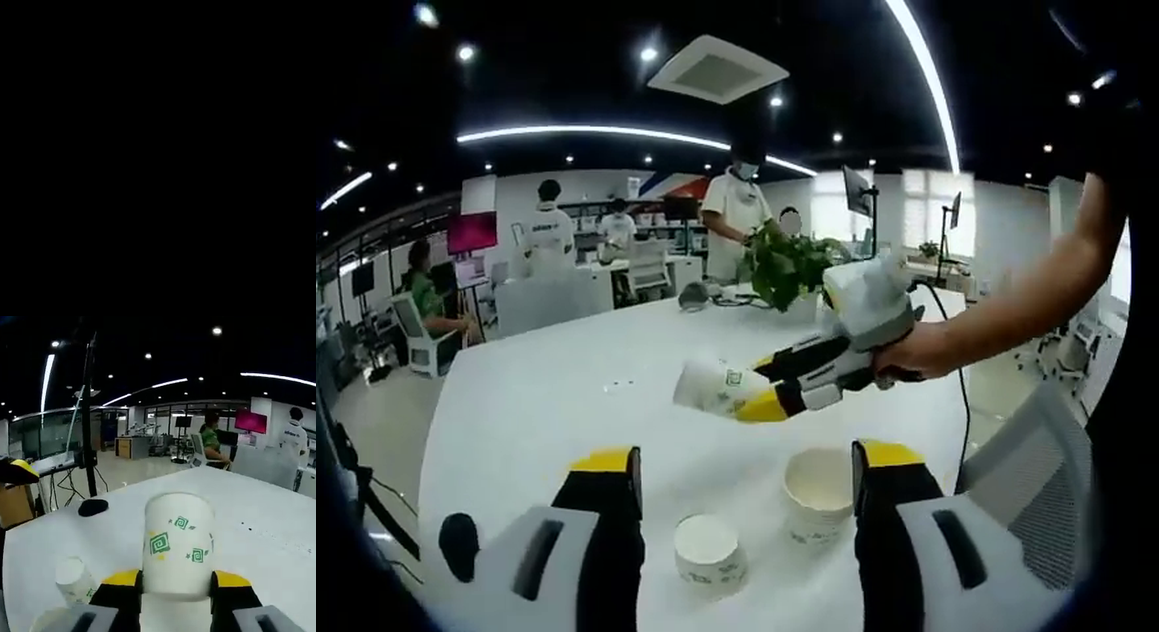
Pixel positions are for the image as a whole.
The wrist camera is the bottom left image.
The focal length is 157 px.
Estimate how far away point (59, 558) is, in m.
0.254
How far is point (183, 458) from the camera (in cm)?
471.9
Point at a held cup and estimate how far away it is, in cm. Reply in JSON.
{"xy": [176, 542], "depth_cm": 10.0}
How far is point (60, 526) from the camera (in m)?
0.358
